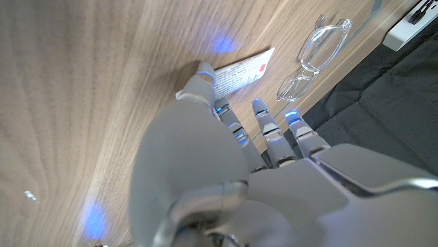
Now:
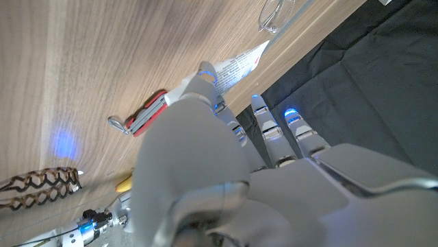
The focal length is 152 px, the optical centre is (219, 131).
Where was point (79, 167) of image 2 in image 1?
[105, 243]
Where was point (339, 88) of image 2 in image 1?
[362, 128]
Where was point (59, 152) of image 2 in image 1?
[89, 237]
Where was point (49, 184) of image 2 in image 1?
out of view
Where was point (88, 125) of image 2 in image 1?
[118, 211]
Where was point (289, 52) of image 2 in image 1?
[305, 102]
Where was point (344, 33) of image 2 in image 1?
[357, 75]
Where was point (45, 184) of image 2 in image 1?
out of view
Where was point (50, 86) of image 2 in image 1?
[92, 196]
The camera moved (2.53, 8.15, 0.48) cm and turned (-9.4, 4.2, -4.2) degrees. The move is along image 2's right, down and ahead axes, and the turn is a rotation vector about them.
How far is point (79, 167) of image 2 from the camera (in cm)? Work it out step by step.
Same point in image 1: (105, 243)
Lens distortion: small, but non-square pixels can throw off triangulation
Depth ≈ 37.0 cm
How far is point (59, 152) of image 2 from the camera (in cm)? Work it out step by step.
Same point in image 1: (89, 237)
Lens distortion: small, but non-square pixels can throw off triangulation
Depth ≈ 28.7 cm
